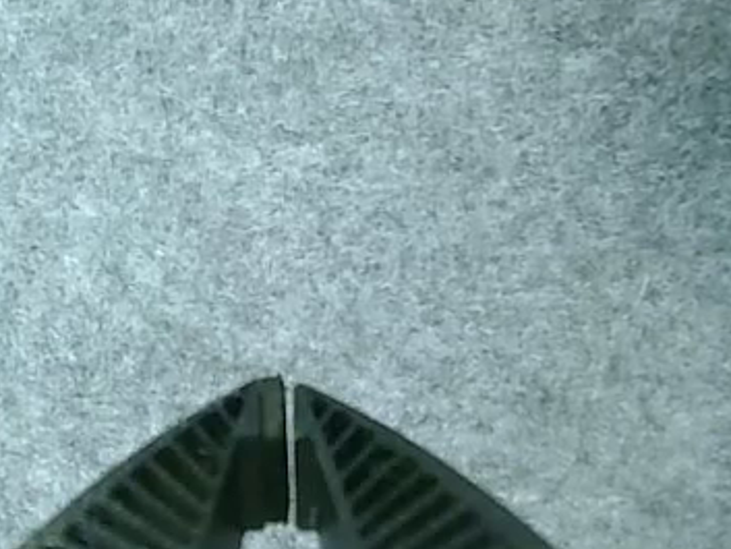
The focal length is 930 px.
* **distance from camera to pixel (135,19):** 237 mm
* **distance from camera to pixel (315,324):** 236 mm
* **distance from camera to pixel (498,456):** 229 mm
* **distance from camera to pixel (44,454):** 268 mm
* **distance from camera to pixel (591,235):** 213 mm
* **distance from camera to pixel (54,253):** 256 mm
